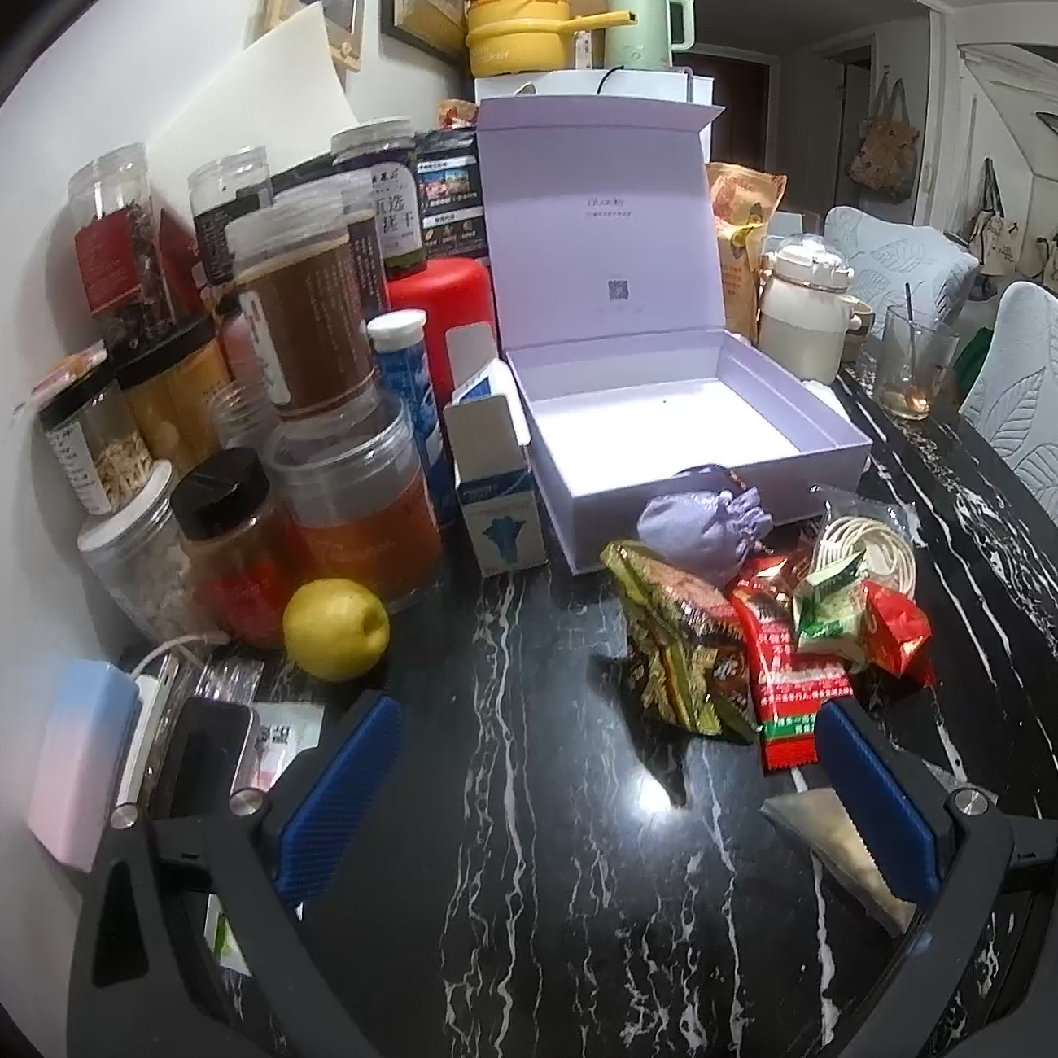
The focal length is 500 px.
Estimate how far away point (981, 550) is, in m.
0.316
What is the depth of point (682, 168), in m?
0.378
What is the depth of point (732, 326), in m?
0.469
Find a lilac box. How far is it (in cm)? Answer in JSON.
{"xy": [635, 380], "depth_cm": 46.3}
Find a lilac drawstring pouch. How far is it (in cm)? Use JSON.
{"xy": [702, 534], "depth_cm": 26.2}
